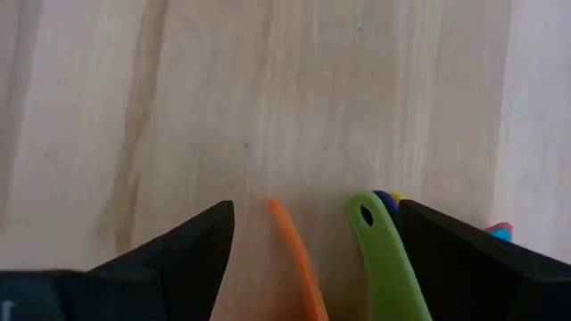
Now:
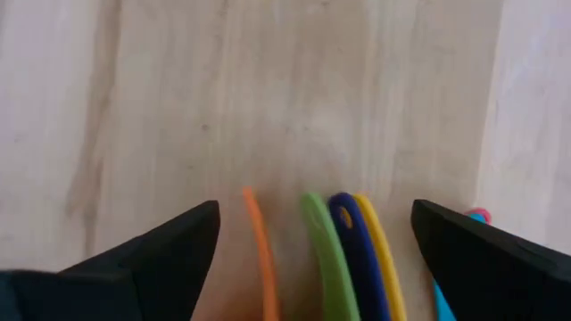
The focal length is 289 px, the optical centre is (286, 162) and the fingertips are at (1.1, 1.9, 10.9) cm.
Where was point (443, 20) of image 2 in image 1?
[460, 52]
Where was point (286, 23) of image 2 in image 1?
[325, 48]
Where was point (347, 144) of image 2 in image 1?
[380, 162]
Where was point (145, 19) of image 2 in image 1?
[189, 37]
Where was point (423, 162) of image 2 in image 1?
[447, 180]
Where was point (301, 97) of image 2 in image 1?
[338, 118]
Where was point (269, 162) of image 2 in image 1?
[309, 179]
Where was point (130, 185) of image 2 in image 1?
[167, 206]
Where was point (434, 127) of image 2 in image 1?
[456, 148]
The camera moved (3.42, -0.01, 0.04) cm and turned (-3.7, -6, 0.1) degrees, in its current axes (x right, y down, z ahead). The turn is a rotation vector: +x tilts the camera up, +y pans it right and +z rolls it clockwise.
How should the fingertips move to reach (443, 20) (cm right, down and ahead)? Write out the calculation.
Match in image 1: (460, 52)
Lens distortion: small
Without the rotation = (460, 52) rotated by (3.7, 6, -0.1) degrees = (510, 20)
Disparity in x = 510 - 443 = 67 px
Pixels from centre = 510 - 286 = 224 px
Depth = (focal length · move right - pixels from centre · move ahead) / disparity = (289 · 3.42 - 224 · 0.04) / 67 = (988.38 - 8.96) / 67 = 979.42 / 67 = 14.6 cm
Right of the camera = (x - centre x) · depth / focal length = (443 - 286) · 14.6 / 289 = 7.9 cm
Down from the camera = (y - centre y) · depth / focal length = (20 - 162) · 14.6 / 289 = -7.2 cm
Offset = (right, down, depth) - fingertips = (7.9, -7.2, 14.6) - (1.1, 1.9, 10.9) = (6.8, -9.1, 3.7) cm
Would the fingertips close on that exact spot? no
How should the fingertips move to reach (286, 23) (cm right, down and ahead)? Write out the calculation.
Match in image 1: (325, 48)
Lens distortion: small
Without the rotation = (325, 48) rotated by (3.7, 6, -0.1) degrees = (358, 23)
Disparity in x = 358 - 286 = 72 px
Pixels from centre = 358 - 286 = 72 px
Depth = (focal length · move right - pixels from centre · move ahead) / disparity = (289 · 3.42 - 72 · 0.04) / 72 = (988.38 - 2.88) / 72 = 985.5 / 72 = 13.7 cm
Right of the camera = (x - centre x) · depth / focal length = (286 - 286) · 13.7 / 289 = 0.0 cm
Down from the camera = (y - centre y) · depth / focal length = (23 - 162) · 13.7 / 289 = -6.6 cm
Offset = (right, down, depth) - fingertips = (0.0, -6.6, 13.7) - (1.1, 1.9, 10.9) = (-1.1, -8.5, 2.8) cm
Would the fingertips close on that exact spot? no
